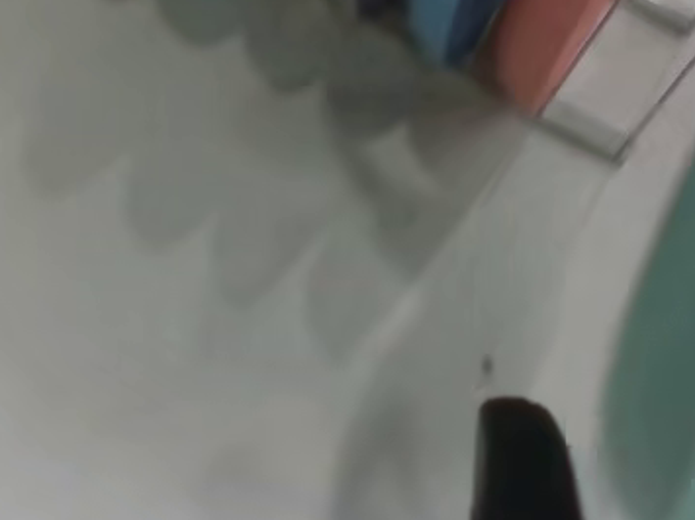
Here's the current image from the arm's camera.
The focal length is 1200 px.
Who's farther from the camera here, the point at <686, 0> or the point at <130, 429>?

point at <686, 0>

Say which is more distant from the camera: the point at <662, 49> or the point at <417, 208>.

point at <662, 49>

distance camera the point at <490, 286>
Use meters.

0.458

